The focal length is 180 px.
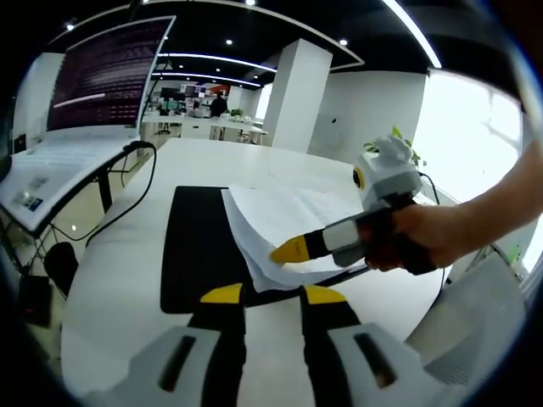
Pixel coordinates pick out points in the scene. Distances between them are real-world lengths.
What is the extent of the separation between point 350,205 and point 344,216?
4.82 inches

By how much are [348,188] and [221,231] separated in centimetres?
60.2

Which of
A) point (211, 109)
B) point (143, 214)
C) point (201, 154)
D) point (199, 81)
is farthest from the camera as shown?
point (199, 81)

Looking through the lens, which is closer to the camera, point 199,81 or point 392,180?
point 392,180

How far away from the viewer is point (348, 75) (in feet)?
9.548

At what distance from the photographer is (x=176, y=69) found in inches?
173.63

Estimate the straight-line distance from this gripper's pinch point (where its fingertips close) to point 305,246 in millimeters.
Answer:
67

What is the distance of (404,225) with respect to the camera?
0.131m

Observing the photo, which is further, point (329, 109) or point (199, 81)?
point (199, 81)

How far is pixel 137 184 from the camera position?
0.352 m

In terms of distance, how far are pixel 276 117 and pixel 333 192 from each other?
257.9 cm

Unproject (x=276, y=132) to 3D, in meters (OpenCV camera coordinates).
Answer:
(0.043, -1.178, 2.813)

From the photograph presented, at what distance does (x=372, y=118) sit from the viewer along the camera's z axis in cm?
251.4

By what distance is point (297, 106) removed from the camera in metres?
2.699

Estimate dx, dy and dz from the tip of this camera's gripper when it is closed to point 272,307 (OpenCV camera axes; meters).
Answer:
(-0.004, 0.064, 0.070)

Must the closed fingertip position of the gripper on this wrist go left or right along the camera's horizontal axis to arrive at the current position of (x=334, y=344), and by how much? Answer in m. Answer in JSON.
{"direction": "right", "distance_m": 0.018}

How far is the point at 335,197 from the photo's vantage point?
21.64 inches

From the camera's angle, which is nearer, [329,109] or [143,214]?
[143,214]

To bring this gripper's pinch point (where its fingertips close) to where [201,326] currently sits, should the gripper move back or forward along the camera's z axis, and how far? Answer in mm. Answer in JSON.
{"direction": "back", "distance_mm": 55}

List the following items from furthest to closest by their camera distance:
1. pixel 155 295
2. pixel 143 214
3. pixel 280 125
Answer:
pixel 280 125, pixel 143 214, pixel 155 295

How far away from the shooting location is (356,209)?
1.747ft

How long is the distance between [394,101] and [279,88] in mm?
2019

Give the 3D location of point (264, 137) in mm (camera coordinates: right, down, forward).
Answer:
(-169, -1201, 3113)

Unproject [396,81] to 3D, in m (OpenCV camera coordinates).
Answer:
(2.114, -2.090, 1.966)

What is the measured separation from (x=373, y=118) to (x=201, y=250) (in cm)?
331.6

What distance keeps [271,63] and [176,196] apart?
18.297 ft

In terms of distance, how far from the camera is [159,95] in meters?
3.983
